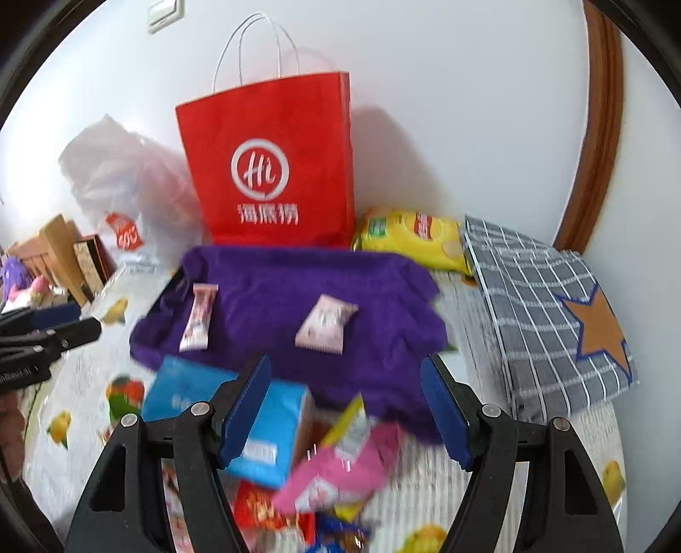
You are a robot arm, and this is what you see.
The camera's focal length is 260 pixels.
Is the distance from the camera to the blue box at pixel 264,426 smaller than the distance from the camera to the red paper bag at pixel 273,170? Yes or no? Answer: yes
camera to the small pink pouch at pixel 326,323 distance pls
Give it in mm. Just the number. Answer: 288
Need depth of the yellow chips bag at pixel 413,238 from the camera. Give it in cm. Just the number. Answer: 37
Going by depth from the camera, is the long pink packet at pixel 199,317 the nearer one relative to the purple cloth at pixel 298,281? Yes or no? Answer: yes
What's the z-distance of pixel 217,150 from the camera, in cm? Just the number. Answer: 28
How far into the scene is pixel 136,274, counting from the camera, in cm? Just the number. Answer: 40
